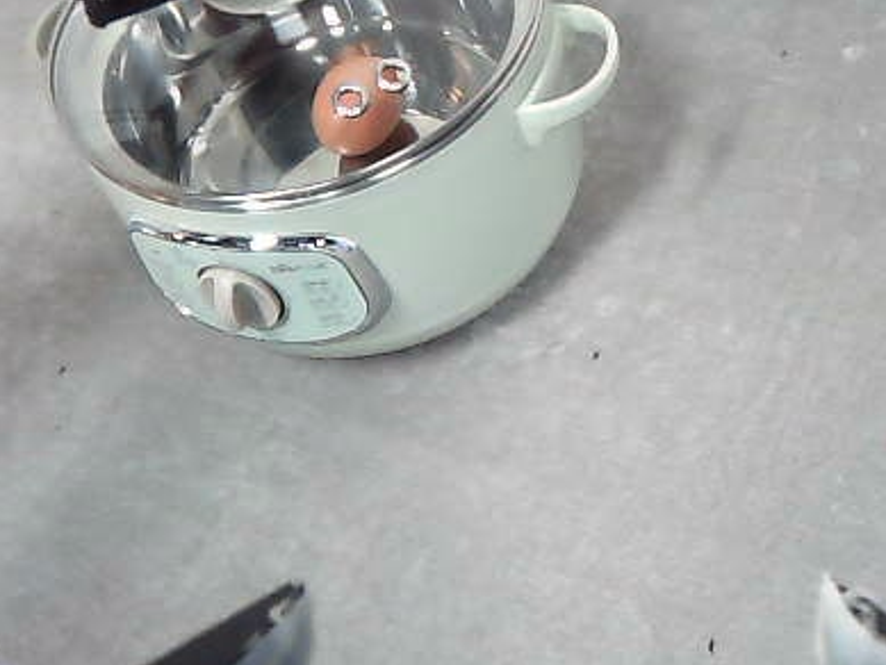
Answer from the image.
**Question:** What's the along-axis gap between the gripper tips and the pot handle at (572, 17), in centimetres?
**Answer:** The pot handle at (572, 17): 40.5 cm.

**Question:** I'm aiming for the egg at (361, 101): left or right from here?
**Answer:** For the egg at (361, 101), it's left.

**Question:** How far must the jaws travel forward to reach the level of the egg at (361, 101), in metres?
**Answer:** Looks like 0.432 m.

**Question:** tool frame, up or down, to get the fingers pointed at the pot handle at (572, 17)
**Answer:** It's up in the gripper's frame.

